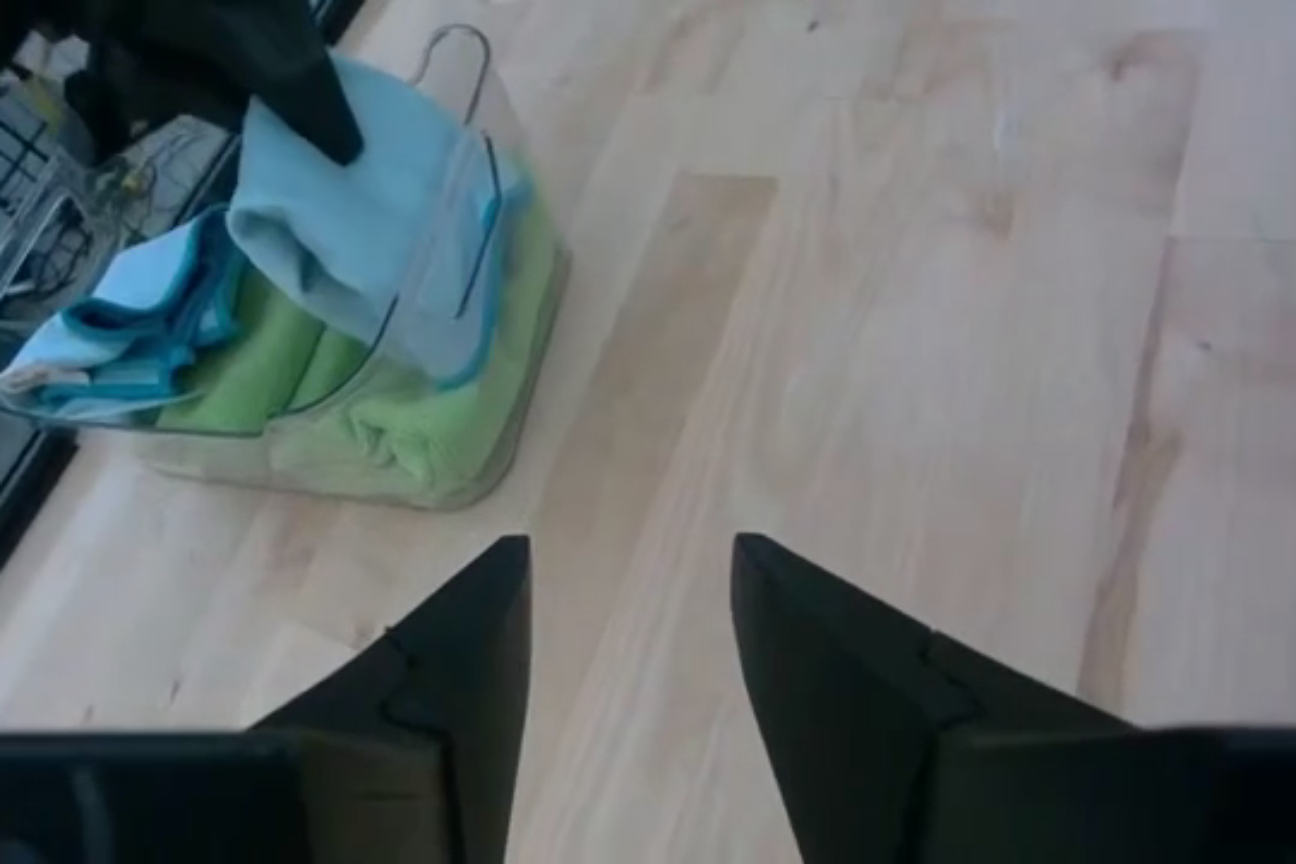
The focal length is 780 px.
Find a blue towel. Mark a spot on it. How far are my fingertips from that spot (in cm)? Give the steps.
Where the fingertips would meet: at (635, 574), depth ≈ 11.0 cm
Blue towel: at (356, 236), depth ≈ 26.0 cm
Ahead = object depth − fingertip depth = 26.0 − 11.0 = 15.0 cm
Right of the fingertips ≈ -7.9 cm
Down from the fingertips ≈ -8.7 cm
Total distance = √(ahead² + right² + down²) = √(15.0² + (-7.9)² + (-8.7)²) = 19.1 cm
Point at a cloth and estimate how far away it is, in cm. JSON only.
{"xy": [246, 380], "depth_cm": 32.7}
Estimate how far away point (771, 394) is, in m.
0.293
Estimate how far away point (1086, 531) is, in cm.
23.2
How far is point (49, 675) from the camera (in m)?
0.379
